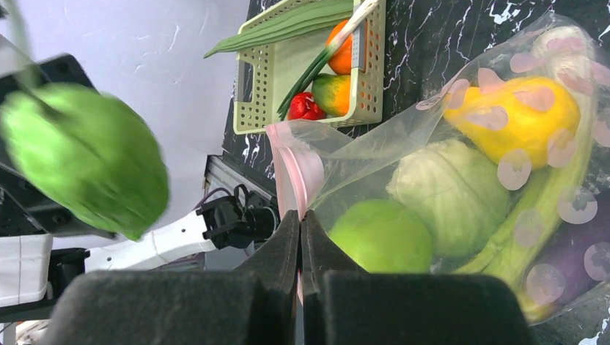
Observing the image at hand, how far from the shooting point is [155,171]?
0.15m

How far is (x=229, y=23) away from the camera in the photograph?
766 millimetres

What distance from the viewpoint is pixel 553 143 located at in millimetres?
219

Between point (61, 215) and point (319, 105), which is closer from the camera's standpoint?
point (61, 215)

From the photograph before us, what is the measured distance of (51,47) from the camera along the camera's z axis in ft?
1.92

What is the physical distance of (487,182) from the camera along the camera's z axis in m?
0.23

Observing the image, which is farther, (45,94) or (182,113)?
(182,113)

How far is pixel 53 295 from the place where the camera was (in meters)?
0.47

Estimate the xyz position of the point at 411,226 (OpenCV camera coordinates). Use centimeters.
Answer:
(7.0, 3.6, 20.9)

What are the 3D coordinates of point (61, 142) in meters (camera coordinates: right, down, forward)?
(-0.092, -0.011, 0.119)

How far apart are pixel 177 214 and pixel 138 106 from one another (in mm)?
300

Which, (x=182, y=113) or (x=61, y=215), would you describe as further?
(x=182, y=113)

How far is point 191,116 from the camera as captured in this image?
0.79 metres

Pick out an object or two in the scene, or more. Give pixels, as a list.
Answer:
- pinkish zipper strip (287, 171)

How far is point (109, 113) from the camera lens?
0.13 metres

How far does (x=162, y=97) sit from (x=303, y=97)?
0.40 meters

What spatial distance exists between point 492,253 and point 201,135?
735 millimetres

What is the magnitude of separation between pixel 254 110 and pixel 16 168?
46.8 cm
